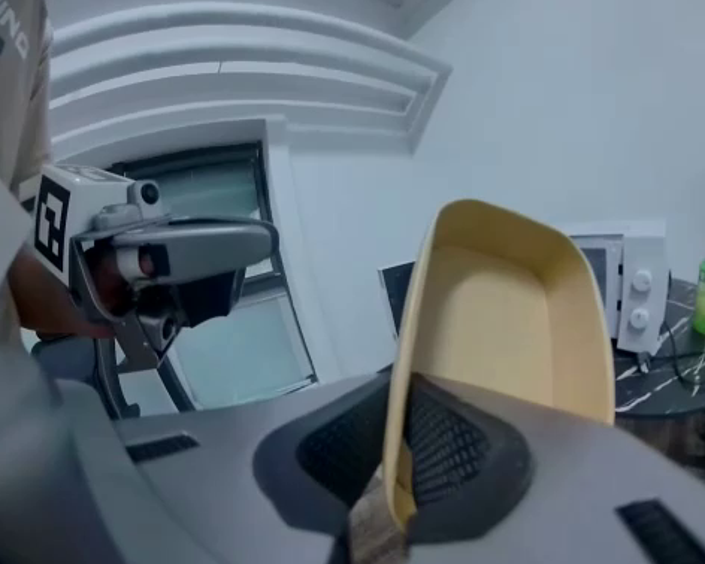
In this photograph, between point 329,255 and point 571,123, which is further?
point 329,255

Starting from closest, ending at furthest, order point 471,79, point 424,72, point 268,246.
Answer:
point 268,246 < point 471,79 < point 424,72

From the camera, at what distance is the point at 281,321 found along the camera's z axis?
150.6cm

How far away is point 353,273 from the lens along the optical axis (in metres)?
1.392

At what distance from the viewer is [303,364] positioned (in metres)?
1.590

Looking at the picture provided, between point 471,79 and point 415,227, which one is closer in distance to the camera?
point 471,79

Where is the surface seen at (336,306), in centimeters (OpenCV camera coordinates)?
(-9.6, 14.9, 137.2)

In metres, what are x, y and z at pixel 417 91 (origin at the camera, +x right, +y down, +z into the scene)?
(0.402, -1.346, 1.216)

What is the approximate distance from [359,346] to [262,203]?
1.094 metres

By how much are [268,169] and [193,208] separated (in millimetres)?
554

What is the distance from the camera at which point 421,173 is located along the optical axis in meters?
1.483

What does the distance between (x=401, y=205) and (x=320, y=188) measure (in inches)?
22.32

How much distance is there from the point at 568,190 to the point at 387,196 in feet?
3.534

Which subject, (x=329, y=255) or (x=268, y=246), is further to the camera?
(x=329, y=255)

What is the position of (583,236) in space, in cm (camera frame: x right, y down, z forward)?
(47.2, -8.6, 30.7)

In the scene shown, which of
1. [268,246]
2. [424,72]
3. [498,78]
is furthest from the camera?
[424,72]

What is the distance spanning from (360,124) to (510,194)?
3.540 ft

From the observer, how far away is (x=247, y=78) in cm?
94.7

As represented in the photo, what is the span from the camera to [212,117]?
3.163 ft

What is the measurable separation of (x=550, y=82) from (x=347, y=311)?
1.655 m

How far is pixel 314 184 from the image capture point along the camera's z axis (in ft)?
4.132

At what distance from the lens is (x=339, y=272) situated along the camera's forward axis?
1362mm

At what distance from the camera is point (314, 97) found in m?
1.182
